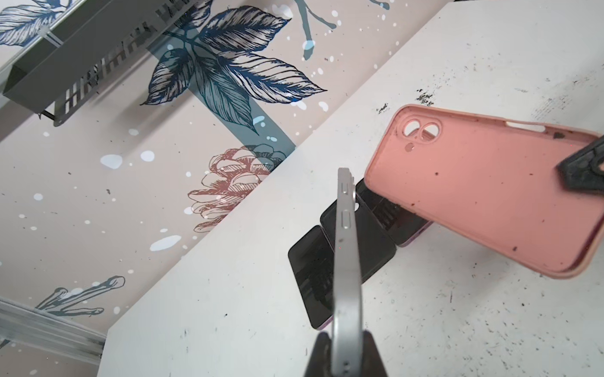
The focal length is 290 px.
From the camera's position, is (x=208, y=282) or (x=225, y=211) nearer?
(x=208, y=282)

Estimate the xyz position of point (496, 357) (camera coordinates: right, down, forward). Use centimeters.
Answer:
(17.3, 14.0, 24.0)

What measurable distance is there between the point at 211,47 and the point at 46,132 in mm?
323

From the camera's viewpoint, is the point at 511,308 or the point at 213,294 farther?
the point at 213,294

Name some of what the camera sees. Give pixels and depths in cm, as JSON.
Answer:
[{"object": "phone case", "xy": [489, 196], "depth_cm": 16.0}]

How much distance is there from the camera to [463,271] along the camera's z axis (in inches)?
11.77

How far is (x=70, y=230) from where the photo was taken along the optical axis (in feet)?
2.177

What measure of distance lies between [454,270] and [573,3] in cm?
47.6

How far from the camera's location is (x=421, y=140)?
0.203 meters

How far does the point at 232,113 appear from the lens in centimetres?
66.6

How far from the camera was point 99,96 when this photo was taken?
0.590m

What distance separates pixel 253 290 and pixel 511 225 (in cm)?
43.0

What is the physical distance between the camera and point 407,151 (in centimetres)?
20.7

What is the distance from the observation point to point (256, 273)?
20.83 inches

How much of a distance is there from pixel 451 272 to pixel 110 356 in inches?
27.81

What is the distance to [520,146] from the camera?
0.156 meters

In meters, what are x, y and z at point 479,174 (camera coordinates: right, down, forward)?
(0.111, -0.008, 0.168)

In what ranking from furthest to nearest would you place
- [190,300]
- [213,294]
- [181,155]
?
[181,155] > [190,300] > [213,294]
